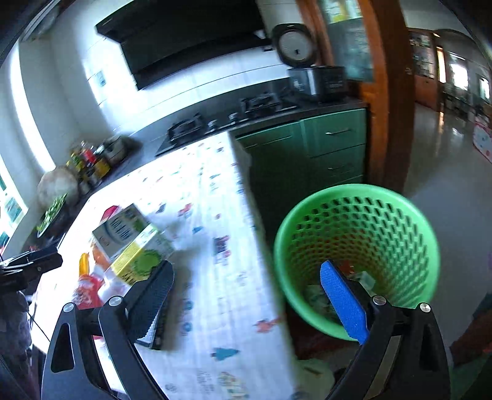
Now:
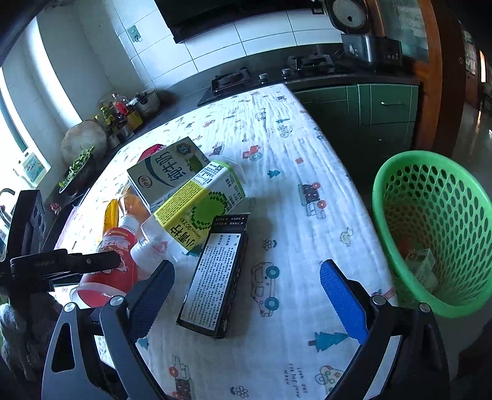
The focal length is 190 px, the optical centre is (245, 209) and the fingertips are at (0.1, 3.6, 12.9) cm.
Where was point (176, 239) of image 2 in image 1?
[127, 283]
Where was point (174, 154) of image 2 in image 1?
[123, 218]
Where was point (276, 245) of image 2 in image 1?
[192, 286]
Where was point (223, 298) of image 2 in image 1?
[155, 322]
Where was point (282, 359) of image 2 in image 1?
[194, 365]
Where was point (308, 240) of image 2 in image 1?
[213, 282]
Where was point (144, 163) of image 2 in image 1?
[103, 226]
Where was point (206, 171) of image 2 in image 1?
[143, 234]
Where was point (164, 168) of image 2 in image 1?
[117, 230]
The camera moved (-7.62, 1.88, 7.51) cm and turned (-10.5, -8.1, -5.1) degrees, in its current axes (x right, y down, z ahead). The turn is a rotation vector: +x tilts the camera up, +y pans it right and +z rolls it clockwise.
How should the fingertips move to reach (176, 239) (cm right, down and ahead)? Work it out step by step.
In image 1: (127, 283)
Lens distortion: too large to triangulate
Depth ≈ 19.0 cm
Right of the camera ≈ -7.2 cm
Down from the camera ≈ 3.2 cm
Offset = (right, down, depth) − fingertips = (-7.2, 3.2, 19.0) − (0.1, 3.6, 12.9) = (-7.3, -0.4, 6.1) cm
Between the fingers? no
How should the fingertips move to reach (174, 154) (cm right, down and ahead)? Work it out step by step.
In image 1: (123, 218)
Lens distortion: too large to triangulate
Depth ≈ 24.1 cm
Right of the camera ≈ -9.8 cm
Down from the camera ≈ -7.6 cm
Offset = (right, down, depth) − fingertips = (-9.8, -7.6, 24.1) − (0.1, 3.6, 12.9) = (-9.9, -11.2, 11.2) cm
Between the fingers? no
